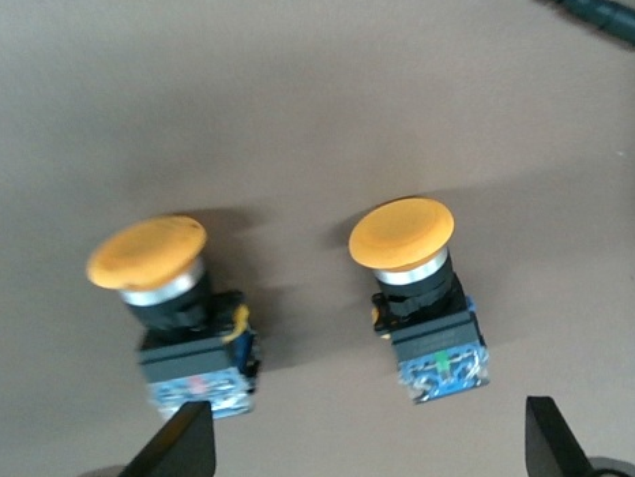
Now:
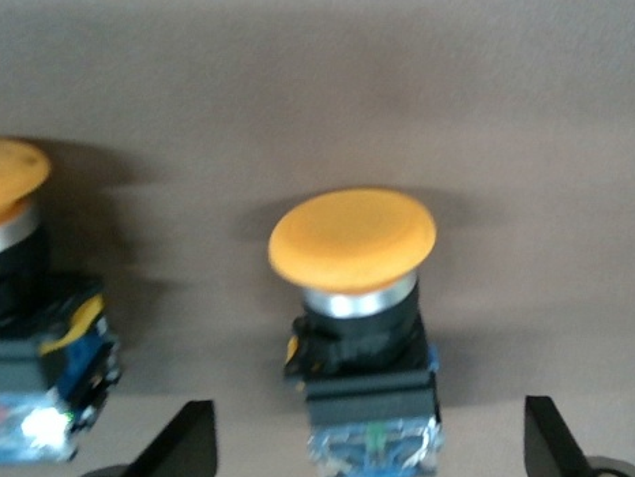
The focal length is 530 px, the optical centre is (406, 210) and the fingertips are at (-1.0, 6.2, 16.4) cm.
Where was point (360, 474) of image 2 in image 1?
[437, 390]
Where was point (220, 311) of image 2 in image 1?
[322, 300]
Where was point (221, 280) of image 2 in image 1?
[319, 278]
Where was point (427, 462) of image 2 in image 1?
[481, 374]
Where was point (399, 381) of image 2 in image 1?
[450, 321]
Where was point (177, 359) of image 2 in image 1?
[297, 339]
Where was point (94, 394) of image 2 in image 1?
[253, 370]
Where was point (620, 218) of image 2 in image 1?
[584, 182]
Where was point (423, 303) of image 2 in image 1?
[455, 266]
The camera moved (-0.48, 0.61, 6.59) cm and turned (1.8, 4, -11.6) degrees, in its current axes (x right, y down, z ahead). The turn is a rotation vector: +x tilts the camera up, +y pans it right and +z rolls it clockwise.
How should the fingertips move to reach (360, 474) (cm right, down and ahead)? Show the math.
Same point in image 1: (437, 390)
Lens distortion: small
Without the rotation = (437, 390) rotated by (-1.8, -4, 11.6) degrees = (361, 408)
Disparity in y = 408 − 474 = -66 px
Pixels from centre = 408 − 210 = 198 px
Depth = (focal length × move down − pixels from centre × move ahead) / disparity = (530 × 0.61 − 198 × 6.59) / (-66) = (323.3 − 1304.82) / (-66) = -981.52 / (-66) = 14.9 cm
Right of the camera = (x − centre x) × depth / focal length = (360 − 406) × 14.9 / 530 = -1.3 cm
Down from the camera = (y − centre y) × depth / focal length = (474 − 210) × 14.9 / 530 = 7.4 cm
From the fingertips = (right, down, depth) − fingertips = (-1.3, 7.4, 14.9) − (-1.0, 6.2, 16.4) = (-0.3, 1.2, -1.5) cm
Between the fingers? maybe
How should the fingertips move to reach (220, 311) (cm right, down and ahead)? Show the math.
Same point in image 1: (322, 300)
Lens distortion: small
Without the rotation = (322, 300) rotated by (-1.8, -4, 11.6) degrees = (265, 296)
Disparity in x = 265 − 220 = 45 px
Pixels from centre = 265 − 406 = -141 px
Depth = (focal length × move right − pixels from centre × move ahead) / disparity = (530 × (-0.48) − (-141) × 6.59) / 45 = (-254.4 − (-929.19)) / 45 = 674.79 / 45 = 15.0 cm
Right of the camera = (x − centre x) × depth / focal length = (220 − 406) × 15.0 / 530 = -5.3 cm
Down from the camera = (y − centre y) × depth / focal length = (311 − 210) × 15.0 / 530 = 2.9 cm
From the fingertips = (right, down, depth) − fingertips = (-5.3, 2.9, 15.0) − (-1.0, 6.2, 16.4) = (-4.3, -3.3, -1.4) cm
Between the fingers? no
